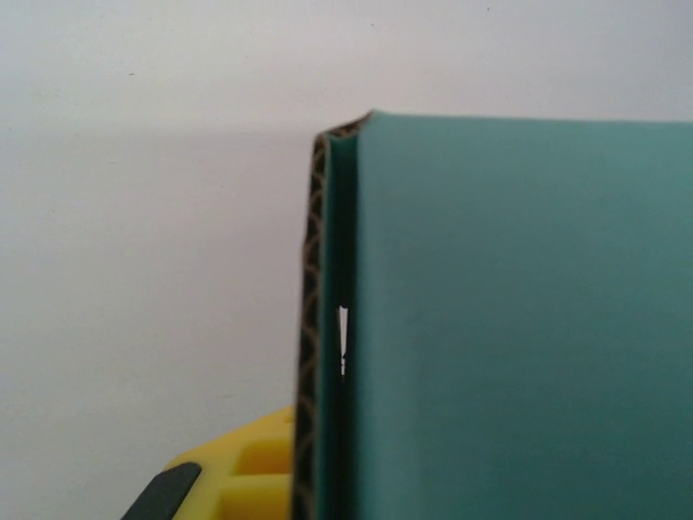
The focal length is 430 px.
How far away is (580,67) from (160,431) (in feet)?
1.497

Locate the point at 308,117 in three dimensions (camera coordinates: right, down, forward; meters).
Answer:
(-0.023, -0.096, 0.286)

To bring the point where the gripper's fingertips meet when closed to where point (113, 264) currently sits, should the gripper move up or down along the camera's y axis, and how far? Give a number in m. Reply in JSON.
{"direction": "up", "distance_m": 0.032}

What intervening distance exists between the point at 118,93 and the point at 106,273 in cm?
11.9

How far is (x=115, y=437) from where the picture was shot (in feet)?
0.594

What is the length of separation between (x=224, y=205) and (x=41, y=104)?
11.9cm

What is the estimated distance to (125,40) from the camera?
0.274 meters

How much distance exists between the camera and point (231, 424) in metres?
0.195

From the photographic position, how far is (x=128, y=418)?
0.608ft

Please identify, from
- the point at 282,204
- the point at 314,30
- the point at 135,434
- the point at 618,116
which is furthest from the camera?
the point at 618,116

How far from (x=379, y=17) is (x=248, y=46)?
0.123 m

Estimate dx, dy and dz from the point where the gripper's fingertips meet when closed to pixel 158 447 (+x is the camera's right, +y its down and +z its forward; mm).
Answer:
(-82, 47, 90)

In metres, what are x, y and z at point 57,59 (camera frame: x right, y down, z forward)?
(-0.173, -0.122, 0.255)

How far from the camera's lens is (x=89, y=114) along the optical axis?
0.245m

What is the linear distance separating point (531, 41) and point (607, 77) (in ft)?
0.278

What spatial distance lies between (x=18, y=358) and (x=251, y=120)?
18.0cm

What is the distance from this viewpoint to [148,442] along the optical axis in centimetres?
18.4

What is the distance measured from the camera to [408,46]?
348 millimetres

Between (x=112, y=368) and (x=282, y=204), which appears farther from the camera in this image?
(x=282, y=204)

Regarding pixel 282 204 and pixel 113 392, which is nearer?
pixel 113 392

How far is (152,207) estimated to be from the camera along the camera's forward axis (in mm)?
230

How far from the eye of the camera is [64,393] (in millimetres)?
183

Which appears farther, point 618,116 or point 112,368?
point 618,116

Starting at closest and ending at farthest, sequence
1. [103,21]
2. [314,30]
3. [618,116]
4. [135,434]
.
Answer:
[135,434] → [103,21] → [314,30] → [618,116]

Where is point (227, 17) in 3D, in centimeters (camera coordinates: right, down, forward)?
(-8.4, -17.7, 30.8)

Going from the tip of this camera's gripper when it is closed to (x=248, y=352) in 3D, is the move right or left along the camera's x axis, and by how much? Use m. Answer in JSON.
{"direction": "left", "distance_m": 0.049}

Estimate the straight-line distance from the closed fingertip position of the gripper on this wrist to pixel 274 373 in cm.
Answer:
12.4
